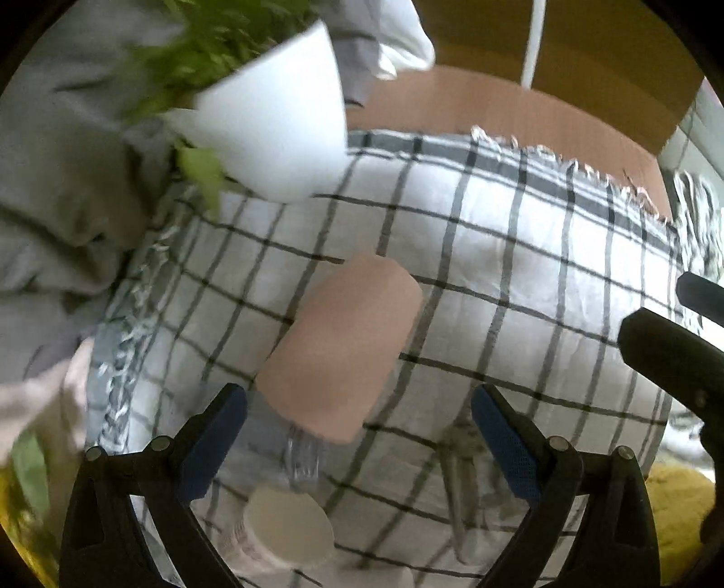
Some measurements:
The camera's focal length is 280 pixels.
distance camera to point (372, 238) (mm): 229
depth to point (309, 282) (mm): 231
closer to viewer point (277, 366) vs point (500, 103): point (277, 366)
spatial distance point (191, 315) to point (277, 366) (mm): 162
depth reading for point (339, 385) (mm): 145
